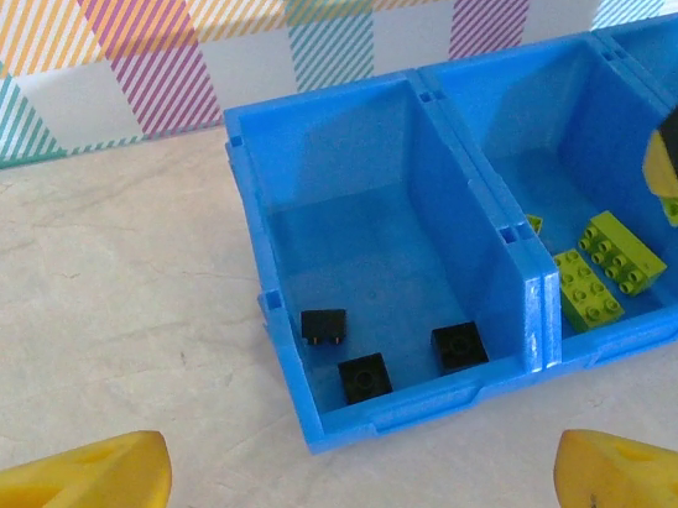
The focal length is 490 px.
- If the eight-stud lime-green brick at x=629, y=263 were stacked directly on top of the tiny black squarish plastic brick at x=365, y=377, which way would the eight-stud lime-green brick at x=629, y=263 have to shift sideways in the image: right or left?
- Left.
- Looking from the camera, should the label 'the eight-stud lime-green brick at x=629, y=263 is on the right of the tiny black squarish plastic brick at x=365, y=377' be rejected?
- No.
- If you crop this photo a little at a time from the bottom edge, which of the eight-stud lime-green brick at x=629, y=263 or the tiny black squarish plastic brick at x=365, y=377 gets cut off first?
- The tiny black squarish plastic brick.
